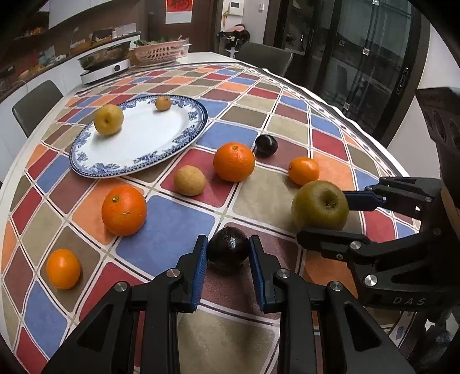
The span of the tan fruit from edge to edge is 30 millimeters.
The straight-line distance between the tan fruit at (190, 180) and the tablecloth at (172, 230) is 44 millimeters.
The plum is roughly 26 millimeters across.
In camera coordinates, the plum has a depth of 105 millimeters.
